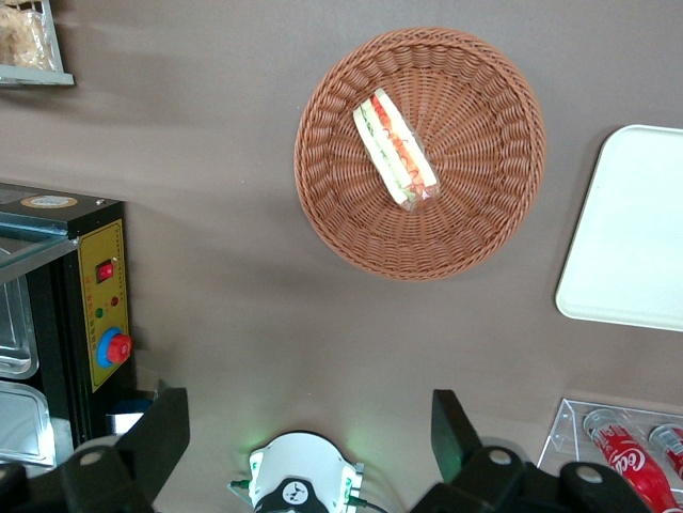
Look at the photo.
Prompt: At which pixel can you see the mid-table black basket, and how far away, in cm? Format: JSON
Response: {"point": null, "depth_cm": null}

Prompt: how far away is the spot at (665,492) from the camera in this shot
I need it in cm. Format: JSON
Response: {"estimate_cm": 53.4}

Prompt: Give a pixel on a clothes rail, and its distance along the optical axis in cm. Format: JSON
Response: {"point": null, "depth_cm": null}

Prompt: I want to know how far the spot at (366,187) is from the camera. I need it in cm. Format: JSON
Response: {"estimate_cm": 54.7}

